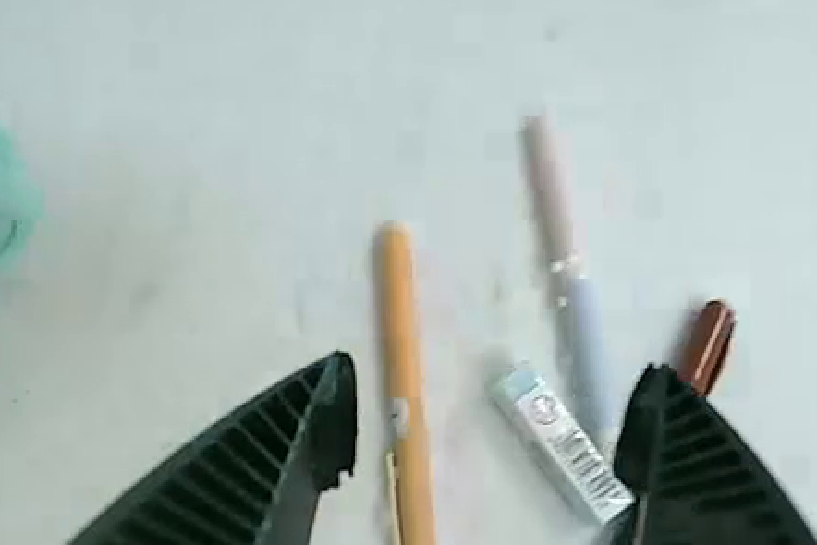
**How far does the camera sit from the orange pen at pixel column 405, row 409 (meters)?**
About 0.301m.

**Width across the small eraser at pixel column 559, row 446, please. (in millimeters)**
About 20mm.

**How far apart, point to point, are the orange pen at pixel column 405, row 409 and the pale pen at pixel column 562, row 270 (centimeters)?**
About 8.7cm.

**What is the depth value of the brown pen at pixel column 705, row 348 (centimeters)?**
About 32.9cm.

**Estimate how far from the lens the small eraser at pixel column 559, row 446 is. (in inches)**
About 11.7in.

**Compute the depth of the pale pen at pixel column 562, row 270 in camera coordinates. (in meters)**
About 0.335m.

